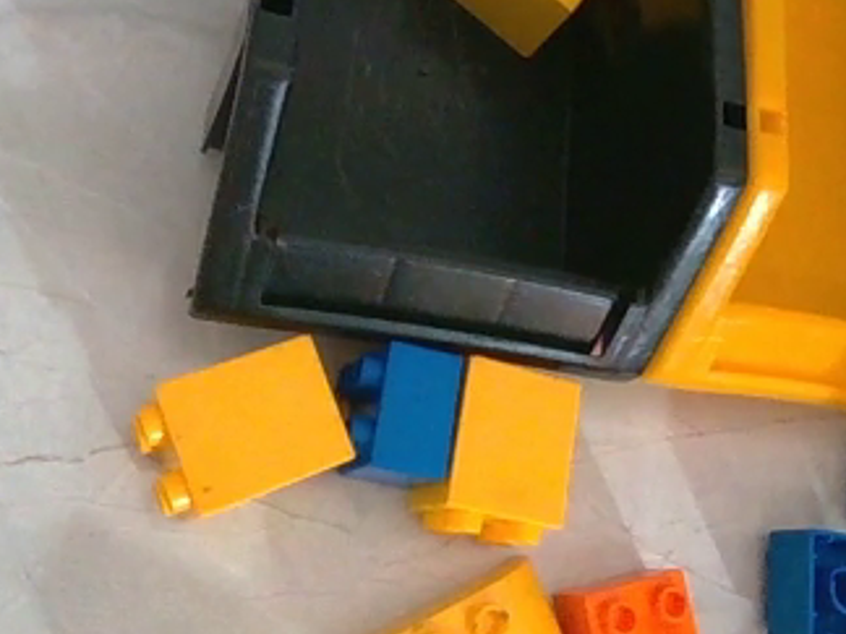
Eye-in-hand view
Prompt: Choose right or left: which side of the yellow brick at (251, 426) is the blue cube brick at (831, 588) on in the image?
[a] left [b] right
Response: b

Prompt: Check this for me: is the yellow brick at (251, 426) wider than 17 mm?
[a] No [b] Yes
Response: b

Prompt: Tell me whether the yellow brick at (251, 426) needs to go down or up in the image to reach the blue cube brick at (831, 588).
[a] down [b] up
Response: a

